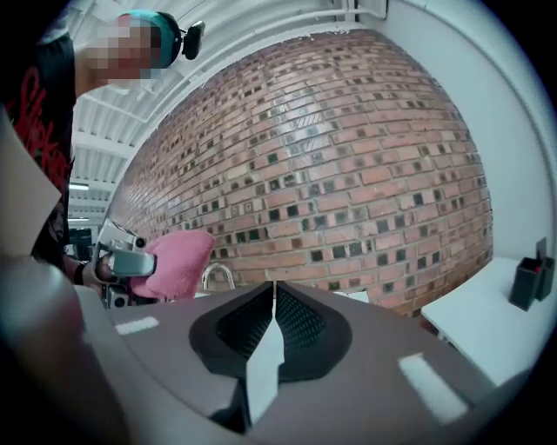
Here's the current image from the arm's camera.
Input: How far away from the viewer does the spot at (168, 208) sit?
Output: It's about 792 mm away.
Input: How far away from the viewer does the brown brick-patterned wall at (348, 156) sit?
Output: It's about 436 mm away.
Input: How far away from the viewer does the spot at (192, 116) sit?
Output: It's about 755 mm away.
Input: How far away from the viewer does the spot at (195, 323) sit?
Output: It's about 44 mm away.
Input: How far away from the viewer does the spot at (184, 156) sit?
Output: It's about 748 mm away.
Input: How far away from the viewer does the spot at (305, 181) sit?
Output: It's about 492 mm away.
